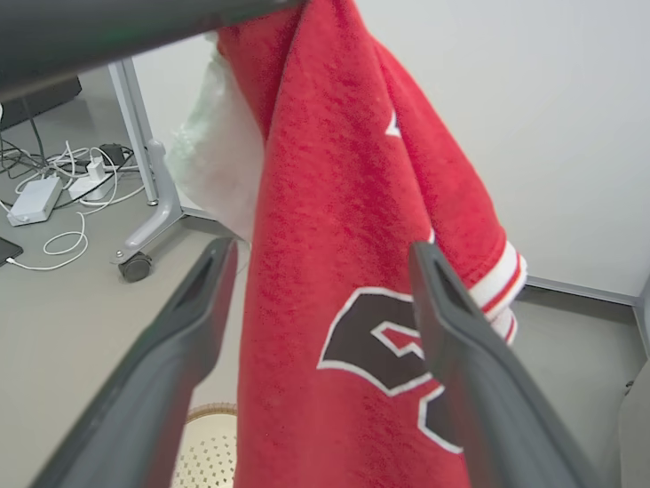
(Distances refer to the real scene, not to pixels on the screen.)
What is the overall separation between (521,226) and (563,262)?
0.318 ft

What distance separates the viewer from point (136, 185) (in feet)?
4.112

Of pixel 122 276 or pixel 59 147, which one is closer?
pixel 122 276

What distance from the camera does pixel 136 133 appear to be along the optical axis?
1.070 metres

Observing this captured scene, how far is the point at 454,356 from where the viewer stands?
0.258 feet

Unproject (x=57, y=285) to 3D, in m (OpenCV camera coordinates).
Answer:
(-0.573, 0.089, 0.919)

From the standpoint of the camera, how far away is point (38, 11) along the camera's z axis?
0.071 m

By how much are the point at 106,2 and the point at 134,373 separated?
0.065 m

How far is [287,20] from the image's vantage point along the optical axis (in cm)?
9.8

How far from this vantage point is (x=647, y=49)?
509 mm

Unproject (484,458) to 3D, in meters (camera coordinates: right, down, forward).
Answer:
(0.024, 0.032, 0.065)

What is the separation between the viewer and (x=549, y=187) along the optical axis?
2.147ft

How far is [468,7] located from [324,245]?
22.52 inches

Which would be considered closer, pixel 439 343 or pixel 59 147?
pixel 439 343

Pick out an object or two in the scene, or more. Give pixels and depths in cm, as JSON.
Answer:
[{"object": "jersey", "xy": [338, 268], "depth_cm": 11.9}]

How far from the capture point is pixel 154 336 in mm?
78

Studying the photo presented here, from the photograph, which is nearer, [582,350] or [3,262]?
[582,350]

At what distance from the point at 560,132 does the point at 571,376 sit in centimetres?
38.5
